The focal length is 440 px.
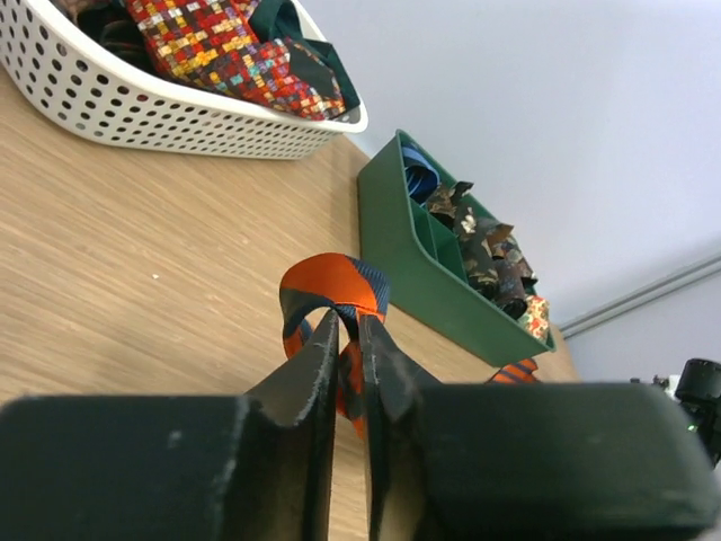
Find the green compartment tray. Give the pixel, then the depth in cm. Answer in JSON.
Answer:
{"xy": [434, 283], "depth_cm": 46.8}

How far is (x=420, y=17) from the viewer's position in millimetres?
567

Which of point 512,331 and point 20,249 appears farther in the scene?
point 512,331

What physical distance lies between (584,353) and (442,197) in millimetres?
616

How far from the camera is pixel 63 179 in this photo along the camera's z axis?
0.285 meters

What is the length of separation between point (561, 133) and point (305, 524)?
0.728 m

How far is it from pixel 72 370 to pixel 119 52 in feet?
0.727

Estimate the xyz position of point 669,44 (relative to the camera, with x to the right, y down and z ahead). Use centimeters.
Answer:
(41.0, -30.4, 58.2)

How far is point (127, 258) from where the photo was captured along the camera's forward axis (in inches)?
11.42

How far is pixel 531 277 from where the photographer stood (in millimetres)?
656

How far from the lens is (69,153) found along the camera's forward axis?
29.8 centimetres

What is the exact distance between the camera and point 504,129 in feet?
2.209

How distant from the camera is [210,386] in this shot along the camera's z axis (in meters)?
0.286

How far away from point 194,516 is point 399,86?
66.8cm

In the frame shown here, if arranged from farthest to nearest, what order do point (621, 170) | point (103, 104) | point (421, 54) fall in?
point (621, 170), point (421, 54), point (103, 104)

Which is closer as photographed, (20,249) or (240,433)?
(240,433)

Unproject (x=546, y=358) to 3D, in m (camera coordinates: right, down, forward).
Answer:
(0.344, 0.159, 0.817)

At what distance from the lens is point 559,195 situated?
0.758 m

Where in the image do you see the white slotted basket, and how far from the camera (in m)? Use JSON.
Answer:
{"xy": [170, 113], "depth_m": 0.302}
